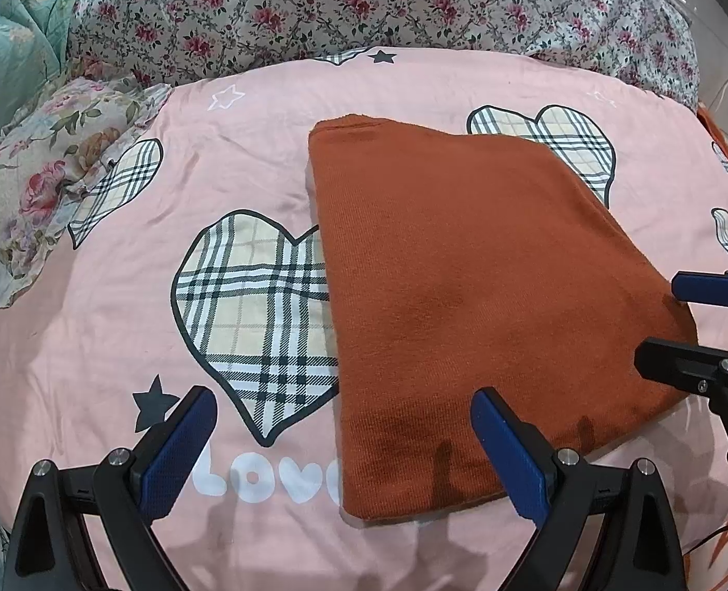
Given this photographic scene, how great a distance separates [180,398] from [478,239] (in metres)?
0.23

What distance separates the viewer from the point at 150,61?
0.36m

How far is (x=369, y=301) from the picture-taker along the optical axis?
0.17 metres

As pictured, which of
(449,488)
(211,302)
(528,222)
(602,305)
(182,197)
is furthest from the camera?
(182,197)

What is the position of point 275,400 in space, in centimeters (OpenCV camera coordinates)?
(-5.3, 6.5, 18.3)

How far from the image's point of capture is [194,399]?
0.308ft

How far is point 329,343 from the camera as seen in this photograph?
0.667ft

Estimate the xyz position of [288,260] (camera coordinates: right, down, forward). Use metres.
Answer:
(-0.059, -0.028, 0.245)

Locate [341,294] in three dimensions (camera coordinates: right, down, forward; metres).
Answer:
(-0.012, -0.001, 0.178)

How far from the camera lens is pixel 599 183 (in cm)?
26.7

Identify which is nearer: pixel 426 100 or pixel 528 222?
pixel 528 222

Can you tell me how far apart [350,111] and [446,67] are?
19.2cm

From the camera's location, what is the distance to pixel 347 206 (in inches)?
8.40

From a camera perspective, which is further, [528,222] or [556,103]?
[556,103]

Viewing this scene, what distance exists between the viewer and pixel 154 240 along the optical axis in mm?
267

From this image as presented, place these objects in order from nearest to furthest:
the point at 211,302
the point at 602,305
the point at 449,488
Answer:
the point at 449,488
the point at 602,305
the point at 211,302

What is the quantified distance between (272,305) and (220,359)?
53mm

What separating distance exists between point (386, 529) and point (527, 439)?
10.9cm

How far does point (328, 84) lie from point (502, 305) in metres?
0.38

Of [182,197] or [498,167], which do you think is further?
[182,197]

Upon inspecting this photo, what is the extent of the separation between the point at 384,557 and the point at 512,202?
0.811 ft

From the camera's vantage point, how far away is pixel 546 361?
0.15 meters

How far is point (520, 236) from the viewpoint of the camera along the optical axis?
0.20m
